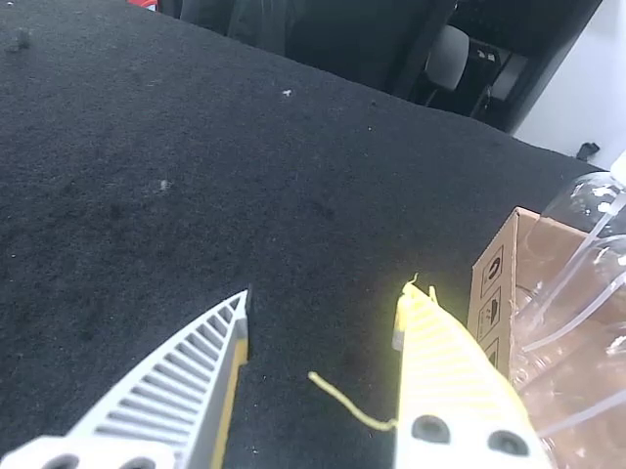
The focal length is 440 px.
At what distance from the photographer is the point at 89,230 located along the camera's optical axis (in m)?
0.258

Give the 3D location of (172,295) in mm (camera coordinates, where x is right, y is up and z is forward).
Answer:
(-69, -35, 238)

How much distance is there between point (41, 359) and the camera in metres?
0.202

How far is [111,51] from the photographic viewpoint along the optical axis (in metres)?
0.404

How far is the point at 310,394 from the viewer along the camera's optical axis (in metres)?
0.214

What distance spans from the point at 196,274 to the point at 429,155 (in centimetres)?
22.8

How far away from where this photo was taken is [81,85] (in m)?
0.357

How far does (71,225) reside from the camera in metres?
0.258

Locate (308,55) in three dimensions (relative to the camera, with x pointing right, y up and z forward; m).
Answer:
(0.008, 0.228, 0.581)

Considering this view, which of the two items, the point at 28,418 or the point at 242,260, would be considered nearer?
the point at 28,418

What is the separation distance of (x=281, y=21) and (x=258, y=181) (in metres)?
0.328

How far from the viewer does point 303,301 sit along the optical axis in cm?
25.1

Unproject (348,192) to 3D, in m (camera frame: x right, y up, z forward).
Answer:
(0.034, 0.027, 0.325)

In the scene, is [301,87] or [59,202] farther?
[301,87]

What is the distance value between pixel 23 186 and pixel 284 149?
17.6 cm

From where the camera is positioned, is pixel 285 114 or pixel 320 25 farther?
pixel 320 25

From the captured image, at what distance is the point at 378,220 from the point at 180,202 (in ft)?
0.438

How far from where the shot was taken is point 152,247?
0.257 meters

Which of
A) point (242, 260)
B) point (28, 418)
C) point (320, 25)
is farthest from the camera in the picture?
point (320, 25)

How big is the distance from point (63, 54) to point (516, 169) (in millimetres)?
404

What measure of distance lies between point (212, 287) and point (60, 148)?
0.154 meters

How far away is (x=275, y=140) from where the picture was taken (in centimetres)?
35.3

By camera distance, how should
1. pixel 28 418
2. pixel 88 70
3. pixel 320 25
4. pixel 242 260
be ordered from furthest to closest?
1. pixel 320 25
2. pixel 88 70
3. pixel 242 260
4. pixel 28 418
